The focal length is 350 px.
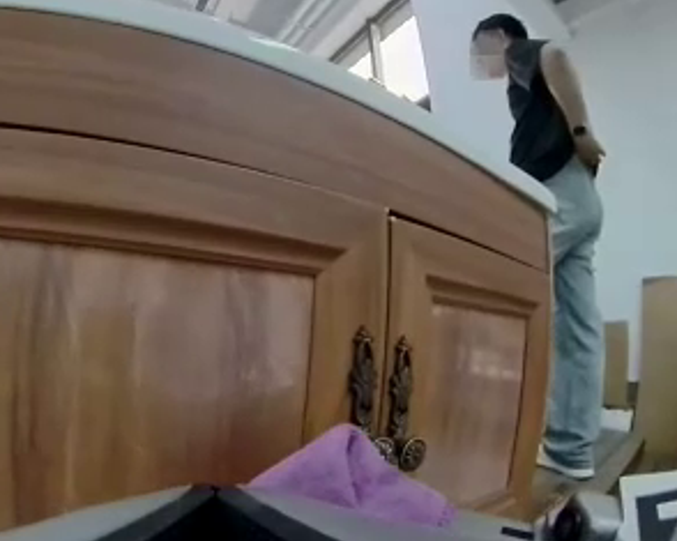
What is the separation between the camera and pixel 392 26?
4357mm

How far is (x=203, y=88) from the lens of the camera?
17.0cm

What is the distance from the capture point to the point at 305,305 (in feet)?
0.652

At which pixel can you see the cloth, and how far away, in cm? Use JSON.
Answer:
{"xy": [341, 475], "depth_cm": 14.2}

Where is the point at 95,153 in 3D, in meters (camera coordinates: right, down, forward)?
(-0.106, -0.059, 0.131)

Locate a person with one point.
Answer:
[560,265]

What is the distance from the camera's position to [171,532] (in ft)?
0.211

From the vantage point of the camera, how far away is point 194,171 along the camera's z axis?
0.161 metres

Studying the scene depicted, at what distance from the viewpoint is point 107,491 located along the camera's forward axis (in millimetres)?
116

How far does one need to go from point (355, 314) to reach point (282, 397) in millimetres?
66

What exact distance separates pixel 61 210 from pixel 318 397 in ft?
0.546

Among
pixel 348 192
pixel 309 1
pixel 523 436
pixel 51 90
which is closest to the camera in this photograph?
pixel 51 90

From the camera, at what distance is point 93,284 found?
0.129 m

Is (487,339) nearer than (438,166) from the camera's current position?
No

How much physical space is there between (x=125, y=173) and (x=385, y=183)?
166mm

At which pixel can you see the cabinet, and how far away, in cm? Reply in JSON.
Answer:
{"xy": [143, 357], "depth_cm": 13.9}

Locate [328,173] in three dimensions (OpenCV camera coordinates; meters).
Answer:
(-0.005, -0.058, 0.214)

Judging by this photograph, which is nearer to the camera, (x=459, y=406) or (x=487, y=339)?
(x=459, y=406)

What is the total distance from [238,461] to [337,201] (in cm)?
15.9

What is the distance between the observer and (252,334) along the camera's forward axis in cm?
17.6
